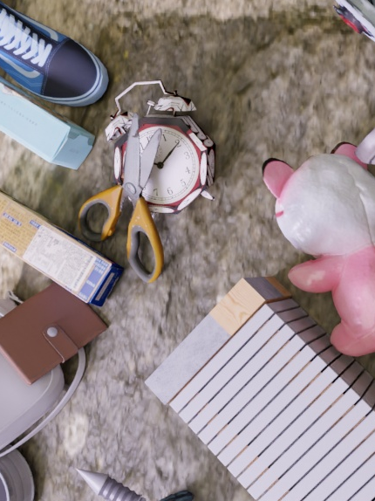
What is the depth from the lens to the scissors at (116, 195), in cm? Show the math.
Edge pixels: (136, 113), (139, 277)
Real span across the view ≈ 18.2 cm
Span in pixels = √((139 − 136)² + (277 − 113)²) = 164 px
Focal length ≈ 800 px
Depth = focal length × real span ÷ span in pixels = 800 × 18.2 ÷ 164 = 88.8 cm
